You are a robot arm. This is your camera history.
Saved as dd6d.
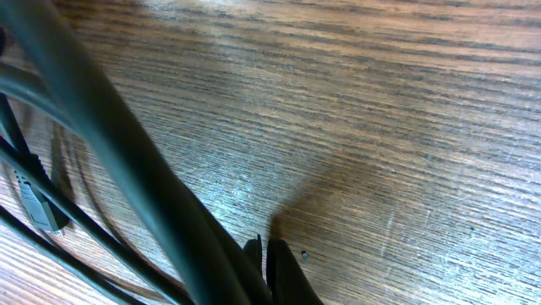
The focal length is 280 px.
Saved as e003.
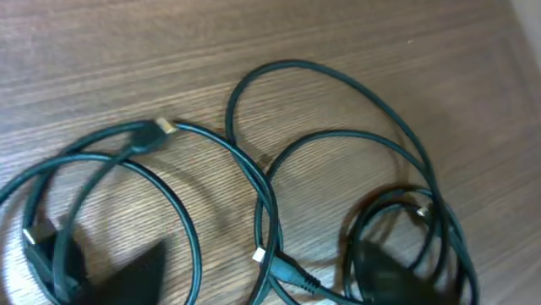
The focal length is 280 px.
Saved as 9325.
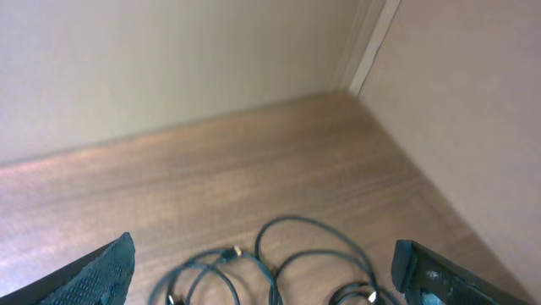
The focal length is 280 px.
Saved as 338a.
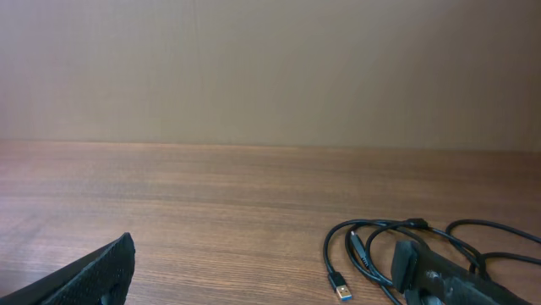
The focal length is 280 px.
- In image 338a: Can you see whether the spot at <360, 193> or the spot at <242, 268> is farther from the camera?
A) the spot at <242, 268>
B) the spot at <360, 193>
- B)
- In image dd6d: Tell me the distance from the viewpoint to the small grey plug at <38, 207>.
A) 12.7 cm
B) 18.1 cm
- A)
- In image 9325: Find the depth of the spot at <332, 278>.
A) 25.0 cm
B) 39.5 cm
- B)
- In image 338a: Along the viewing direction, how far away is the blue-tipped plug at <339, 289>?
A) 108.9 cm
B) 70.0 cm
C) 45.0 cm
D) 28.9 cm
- D)
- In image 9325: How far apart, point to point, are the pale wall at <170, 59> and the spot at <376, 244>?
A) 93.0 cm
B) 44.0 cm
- B)
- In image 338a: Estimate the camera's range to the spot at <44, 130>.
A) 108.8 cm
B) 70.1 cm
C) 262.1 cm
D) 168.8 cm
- B)
